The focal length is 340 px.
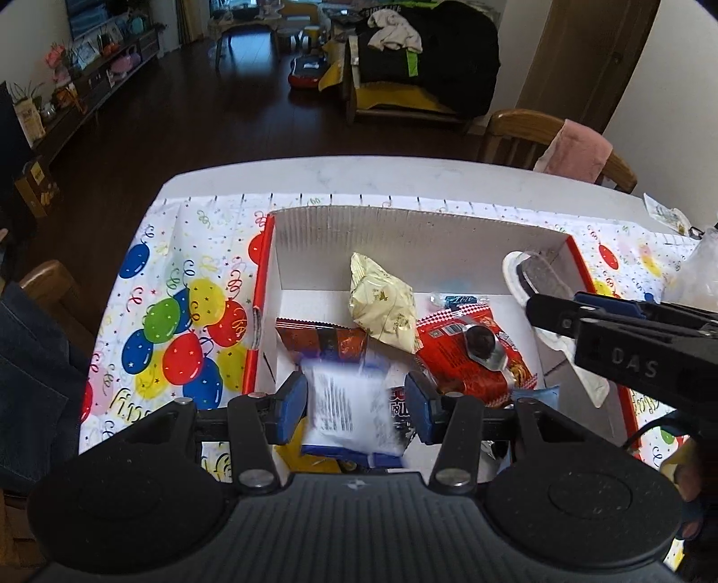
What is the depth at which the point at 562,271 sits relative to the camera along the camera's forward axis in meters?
0.282

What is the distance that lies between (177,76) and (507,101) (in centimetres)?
284.2

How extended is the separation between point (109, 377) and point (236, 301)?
160 mm

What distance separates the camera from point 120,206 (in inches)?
54.02

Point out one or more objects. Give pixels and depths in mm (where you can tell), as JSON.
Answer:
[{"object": "clear plastic bag", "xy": [700, 273]}, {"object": "blurred blue-and-white snack packet", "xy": [350, 403]}, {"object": "white table", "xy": [359, 174], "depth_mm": 448}, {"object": "brown-orange packet", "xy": [324, 338], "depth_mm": 263}, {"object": "red packet", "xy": [466, 359], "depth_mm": 256}, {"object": "balloon cloth", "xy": [179, 324], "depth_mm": 304}]

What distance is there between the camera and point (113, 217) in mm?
1328

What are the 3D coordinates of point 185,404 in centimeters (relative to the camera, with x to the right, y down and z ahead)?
(-5.3, 3.3, 9.2)

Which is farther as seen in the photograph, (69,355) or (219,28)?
(219,28)

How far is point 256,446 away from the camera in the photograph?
73 millimetres

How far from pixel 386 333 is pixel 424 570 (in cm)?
24.2

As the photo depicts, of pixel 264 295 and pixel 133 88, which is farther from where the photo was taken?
pixel 133 88

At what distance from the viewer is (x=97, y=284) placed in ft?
3.703

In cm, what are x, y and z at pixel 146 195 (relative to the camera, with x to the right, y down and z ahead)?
(-106.8, -53.0, 142.2)

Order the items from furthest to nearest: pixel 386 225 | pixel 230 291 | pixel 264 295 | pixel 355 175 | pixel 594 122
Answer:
pixel 594 122 > pixel 355 175 > pixel 230 291 > pixel 386 225 > pixel 264 295

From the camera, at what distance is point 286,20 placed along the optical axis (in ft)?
9.522

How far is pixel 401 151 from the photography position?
1.697 m

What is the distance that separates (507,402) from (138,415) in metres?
0.326

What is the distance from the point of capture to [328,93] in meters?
2.024
